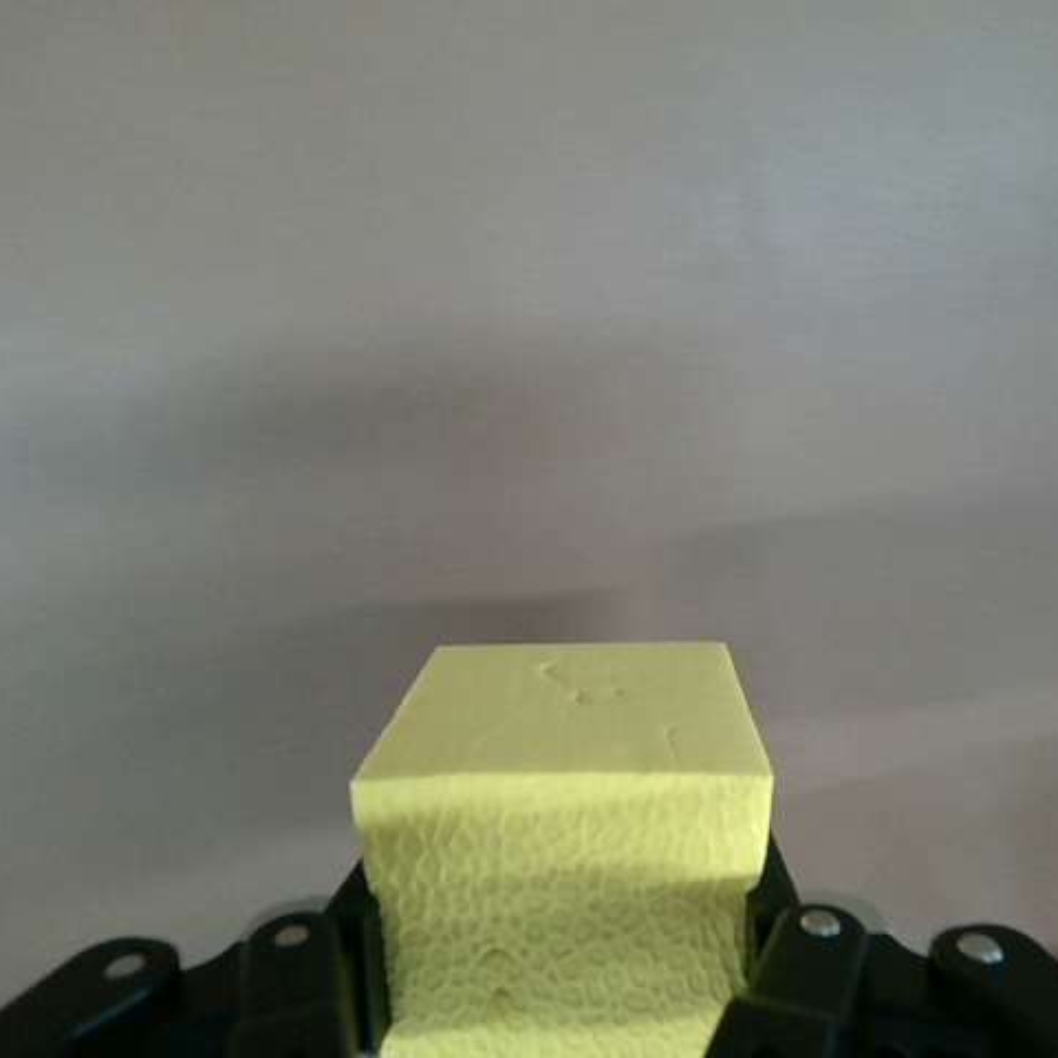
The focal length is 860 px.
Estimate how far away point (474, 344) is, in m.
0.232
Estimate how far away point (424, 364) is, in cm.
23.3
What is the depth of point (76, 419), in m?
0.231
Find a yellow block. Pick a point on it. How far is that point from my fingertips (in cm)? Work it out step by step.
Where the fingertips would meet: at (577, 843), depth ≈ 16.4 cm
Yellow block: at (563, 803), depth ≈ 11.8 cm
Forward = object depth − fingertip depth = 11.8 − 16.4 = -4.6 cm
Right of the fingertips ≈ 0.1 cm
Down from the fingertips ≈ -2.2 cm
Straight-line distance = √(forward² + right² + down²) = √((-4.6)² + 0.1² + (-2.2)²) = 5.1 cm
